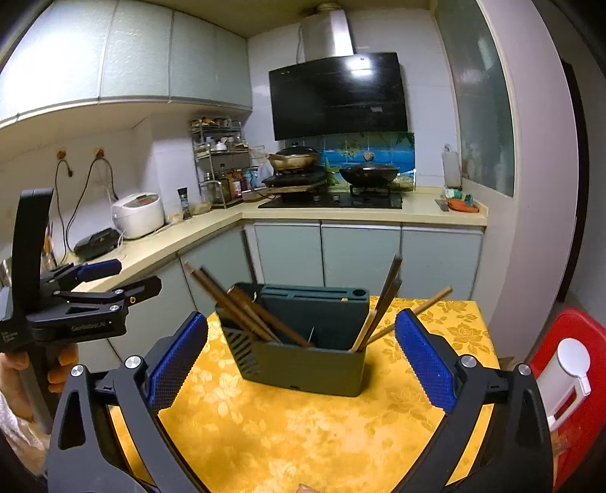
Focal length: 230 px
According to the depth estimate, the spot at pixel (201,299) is 98.4 centimetres from the camera.
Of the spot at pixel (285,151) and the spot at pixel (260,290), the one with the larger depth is the spot at pixel (285,151).
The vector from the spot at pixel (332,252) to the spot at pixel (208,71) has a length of 132.3 centimetres.
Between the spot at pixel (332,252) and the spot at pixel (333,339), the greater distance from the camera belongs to the spot at pixel (332,252).
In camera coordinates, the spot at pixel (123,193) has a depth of 110.4 centimetres.
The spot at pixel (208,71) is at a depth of 105.1 centimetres.
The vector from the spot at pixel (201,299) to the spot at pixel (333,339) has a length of 83.8 centimetres.
